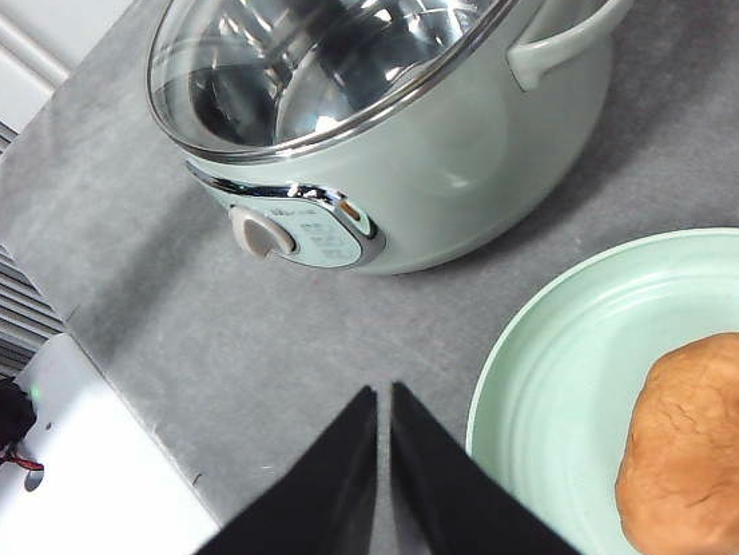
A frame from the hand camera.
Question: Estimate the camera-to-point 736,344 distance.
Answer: 22.6 centimeters

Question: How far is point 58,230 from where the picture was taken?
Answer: 59.2 centimeters

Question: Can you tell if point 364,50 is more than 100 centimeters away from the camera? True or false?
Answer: false

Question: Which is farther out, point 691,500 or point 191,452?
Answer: point 191,452

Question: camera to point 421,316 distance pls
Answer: 35.7 centimeters

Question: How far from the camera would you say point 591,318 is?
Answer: 29.7 centimeters

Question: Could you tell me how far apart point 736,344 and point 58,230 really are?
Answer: 57.6 centimeters

